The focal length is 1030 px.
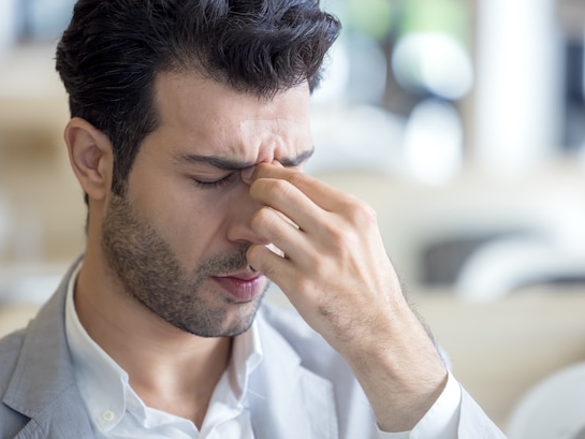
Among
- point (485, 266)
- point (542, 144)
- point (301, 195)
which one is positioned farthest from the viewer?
point (542, 144)

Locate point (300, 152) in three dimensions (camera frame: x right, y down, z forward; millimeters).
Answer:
(9, -84, 1293)

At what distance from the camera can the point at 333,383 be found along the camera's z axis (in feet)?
4.64

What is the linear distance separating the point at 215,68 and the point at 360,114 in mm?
3800

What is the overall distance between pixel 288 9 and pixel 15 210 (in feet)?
9.75

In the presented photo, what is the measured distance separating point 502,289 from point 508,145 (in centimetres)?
219

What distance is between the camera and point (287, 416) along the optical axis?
1.36 meters

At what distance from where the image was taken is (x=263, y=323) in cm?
147

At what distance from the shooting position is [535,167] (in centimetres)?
394

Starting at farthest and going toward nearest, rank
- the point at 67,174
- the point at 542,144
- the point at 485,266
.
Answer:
the point at 542,144 → the point at 67,174 → the point at 485,266

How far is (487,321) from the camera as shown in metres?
1.76

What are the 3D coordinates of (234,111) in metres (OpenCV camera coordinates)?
(-0.07, -0.13, 1.24)

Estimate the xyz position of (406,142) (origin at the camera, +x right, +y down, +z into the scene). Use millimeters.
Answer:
(571, -388, 5149)

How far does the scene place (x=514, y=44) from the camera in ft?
16.5

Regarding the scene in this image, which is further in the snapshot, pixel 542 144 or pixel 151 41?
pixel 542 144

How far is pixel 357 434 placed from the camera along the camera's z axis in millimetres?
1359

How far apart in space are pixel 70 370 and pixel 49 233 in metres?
2.86

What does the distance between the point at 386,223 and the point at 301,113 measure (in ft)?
7.57

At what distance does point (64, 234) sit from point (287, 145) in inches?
115

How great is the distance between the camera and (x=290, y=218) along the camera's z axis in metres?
1.19

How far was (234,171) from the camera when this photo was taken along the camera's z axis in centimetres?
126

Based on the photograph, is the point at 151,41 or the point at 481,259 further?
the point at 481,259

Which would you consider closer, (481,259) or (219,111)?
(219,111)
